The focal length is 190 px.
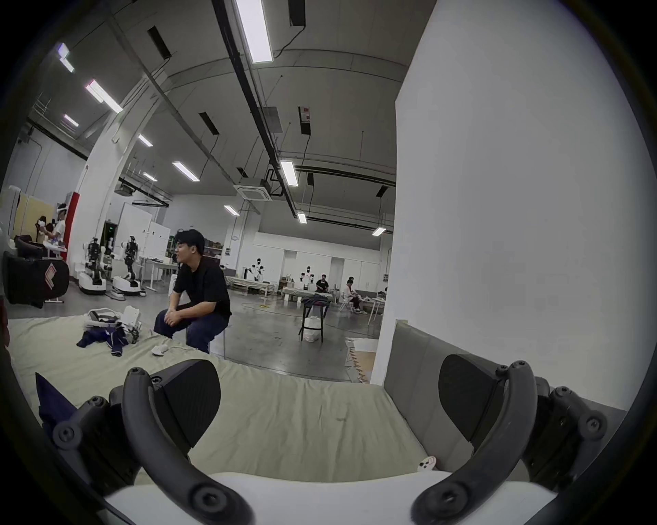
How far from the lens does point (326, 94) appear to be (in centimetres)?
367.3

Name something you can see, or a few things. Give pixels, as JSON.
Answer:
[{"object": "dark blue garment", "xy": [102, 337]}]

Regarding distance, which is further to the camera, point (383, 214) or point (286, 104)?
point (383, 214)

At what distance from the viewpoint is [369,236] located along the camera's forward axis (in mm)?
9198

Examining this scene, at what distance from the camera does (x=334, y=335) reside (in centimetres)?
368.3

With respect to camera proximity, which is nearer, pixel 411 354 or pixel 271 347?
pixel 411 354

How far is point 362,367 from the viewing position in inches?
85.82

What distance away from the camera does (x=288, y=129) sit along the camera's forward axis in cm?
507.5

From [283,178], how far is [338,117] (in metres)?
2.42

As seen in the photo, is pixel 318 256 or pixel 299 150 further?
pixel 318 256

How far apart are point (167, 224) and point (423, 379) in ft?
40.02

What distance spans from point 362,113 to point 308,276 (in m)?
6.59

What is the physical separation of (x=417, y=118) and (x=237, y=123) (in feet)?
19.84

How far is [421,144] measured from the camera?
1041mm

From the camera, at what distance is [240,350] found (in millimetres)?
2160

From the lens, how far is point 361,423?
0.57m

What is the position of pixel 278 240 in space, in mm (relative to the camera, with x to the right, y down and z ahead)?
(-2301, -1028, 8685)

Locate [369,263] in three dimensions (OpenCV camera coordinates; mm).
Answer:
(1876, 21, 8916)
